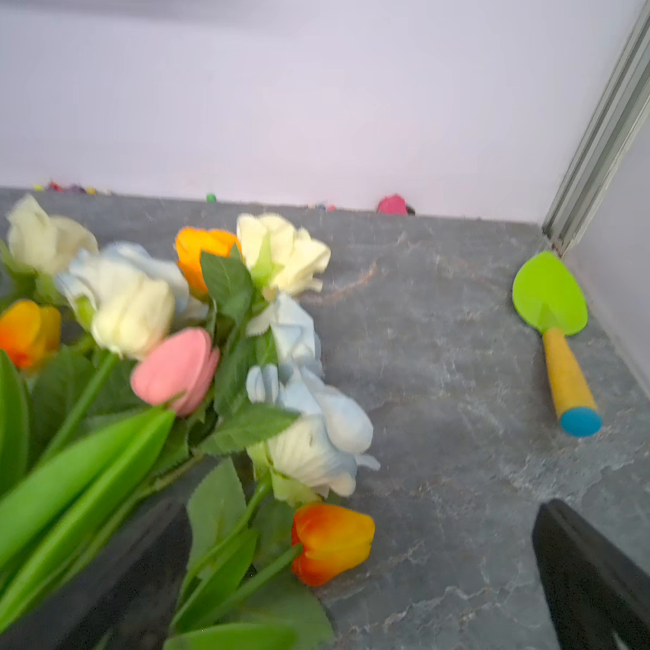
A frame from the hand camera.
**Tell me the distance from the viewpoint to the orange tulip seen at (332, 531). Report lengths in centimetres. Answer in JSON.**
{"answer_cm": 18.0}

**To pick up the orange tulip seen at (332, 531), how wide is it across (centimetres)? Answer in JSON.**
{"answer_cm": 4.0}

